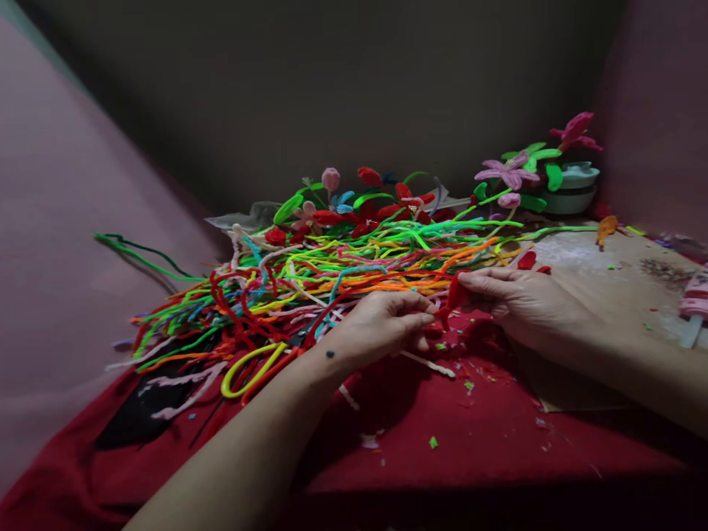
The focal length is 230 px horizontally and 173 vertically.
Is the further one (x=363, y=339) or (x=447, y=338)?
(x=447, y=338)

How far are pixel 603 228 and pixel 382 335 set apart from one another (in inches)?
16.29

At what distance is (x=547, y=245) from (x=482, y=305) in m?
0.215

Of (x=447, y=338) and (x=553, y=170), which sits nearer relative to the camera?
(x=447, y=338)

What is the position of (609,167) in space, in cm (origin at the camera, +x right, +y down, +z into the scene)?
(41.8, -21.4, 31.7)

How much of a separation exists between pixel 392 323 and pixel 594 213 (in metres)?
0.446

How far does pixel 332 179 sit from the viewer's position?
0.404 m

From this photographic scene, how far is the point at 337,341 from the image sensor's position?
7.19 inches

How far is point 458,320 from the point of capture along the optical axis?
26.9cm

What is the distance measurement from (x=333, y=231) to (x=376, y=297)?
10.97 inches

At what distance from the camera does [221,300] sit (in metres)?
0.360

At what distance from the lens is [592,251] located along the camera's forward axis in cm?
28.1

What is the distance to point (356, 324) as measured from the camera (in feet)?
0.617

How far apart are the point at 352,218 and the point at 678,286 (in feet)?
1.438

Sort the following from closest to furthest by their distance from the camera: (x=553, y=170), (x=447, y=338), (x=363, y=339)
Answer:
(x=363, y=339) → (x=447, y=338) → (x=553, y=170)

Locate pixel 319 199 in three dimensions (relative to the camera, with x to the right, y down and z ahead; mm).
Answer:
(-64, -175, 489)

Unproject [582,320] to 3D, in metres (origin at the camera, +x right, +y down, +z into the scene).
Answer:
(0.164, 0.053, 0.143)

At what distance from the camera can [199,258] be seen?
505mm

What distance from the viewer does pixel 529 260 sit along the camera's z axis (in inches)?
11.77

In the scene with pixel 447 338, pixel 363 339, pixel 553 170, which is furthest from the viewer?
pixel 553 170

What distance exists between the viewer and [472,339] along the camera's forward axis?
242 millimetres

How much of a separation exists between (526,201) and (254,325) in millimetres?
487
